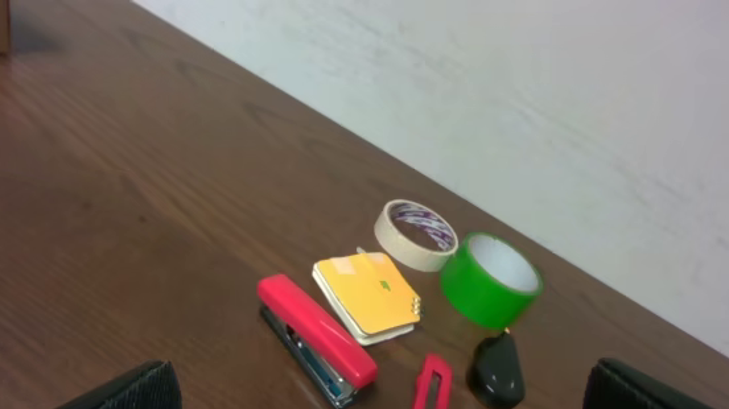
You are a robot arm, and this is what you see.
Q: how far are the fingertips from the tape roll @ (481, 289)? 31.1 cm
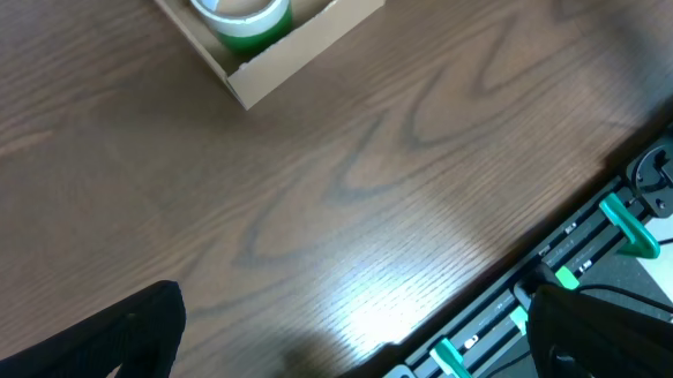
Q: how far are the fingertips from the tape roll? 30.5 cm
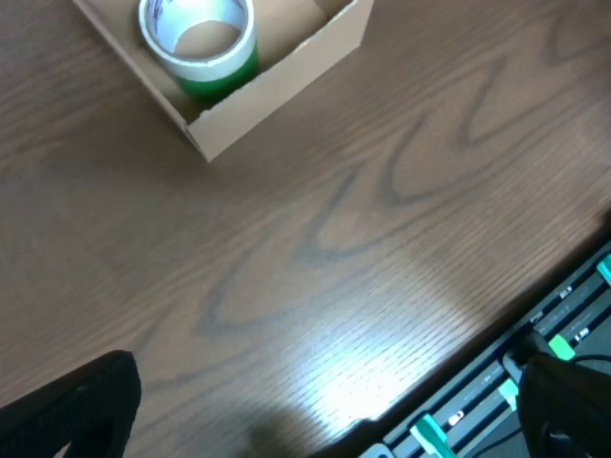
Q: how far are the fingertips from the box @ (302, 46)? 27.9 cm
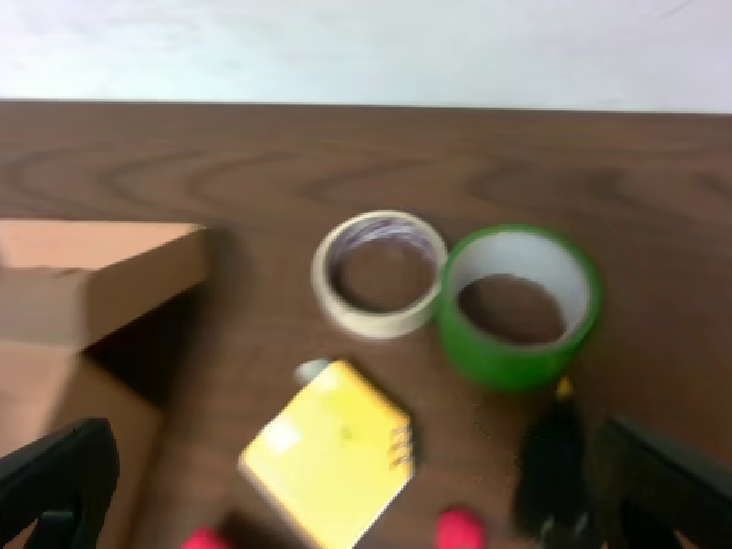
Q: how far are the fingertips from the small brown cardboard box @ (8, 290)? 33.7 cm
